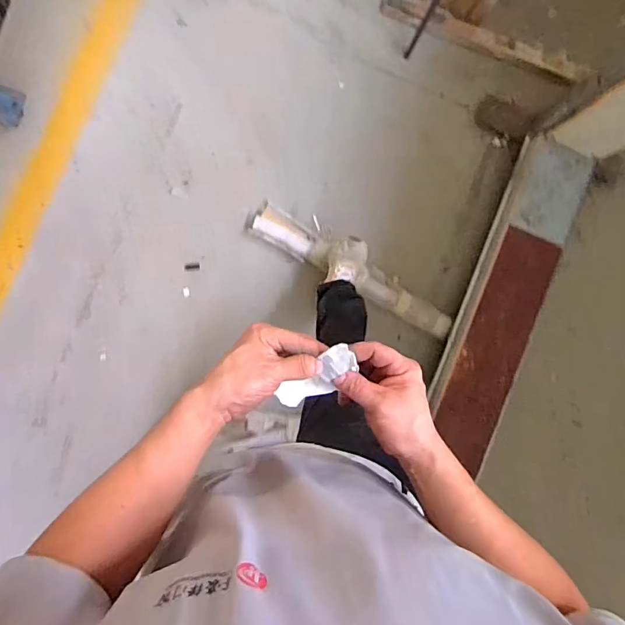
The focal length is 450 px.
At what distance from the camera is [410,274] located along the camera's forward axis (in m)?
1.549

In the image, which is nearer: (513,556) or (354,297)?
(513,556)

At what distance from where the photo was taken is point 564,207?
4.864 ft

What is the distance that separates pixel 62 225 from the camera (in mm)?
1418

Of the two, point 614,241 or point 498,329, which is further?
point 614,241

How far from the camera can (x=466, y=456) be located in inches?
57.52

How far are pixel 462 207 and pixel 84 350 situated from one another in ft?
4.373

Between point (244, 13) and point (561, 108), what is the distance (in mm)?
1070

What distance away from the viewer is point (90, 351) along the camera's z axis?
56.63 inches

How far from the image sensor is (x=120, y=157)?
4.768ft

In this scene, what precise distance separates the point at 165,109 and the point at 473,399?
4.542 feet

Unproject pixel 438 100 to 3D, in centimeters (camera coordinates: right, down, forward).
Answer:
(43.9, -73.7, 156.0)

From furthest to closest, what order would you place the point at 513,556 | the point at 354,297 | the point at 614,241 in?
the point at 614,241 → the point at 354,297 → the point at 513,556

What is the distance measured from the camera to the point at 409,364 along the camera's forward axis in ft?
1.572

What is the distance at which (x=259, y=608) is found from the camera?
0.276 metres

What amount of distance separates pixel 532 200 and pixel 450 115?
40.8cm

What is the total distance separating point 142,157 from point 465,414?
52.98 inches

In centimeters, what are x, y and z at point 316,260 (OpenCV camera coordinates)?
(1.2, -16.9, 145.4)

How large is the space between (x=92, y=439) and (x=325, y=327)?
85.7 centimetres

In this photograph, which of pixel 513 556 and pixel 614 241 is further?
pixel 614 241

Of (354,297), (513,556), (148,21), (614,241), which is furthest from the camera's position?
(614,241)

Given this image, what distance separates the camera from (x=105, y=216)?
1.438 m

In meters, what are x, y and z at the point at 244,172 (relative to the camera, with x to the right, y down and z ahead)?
(-0.231, -0.477, 1.528)
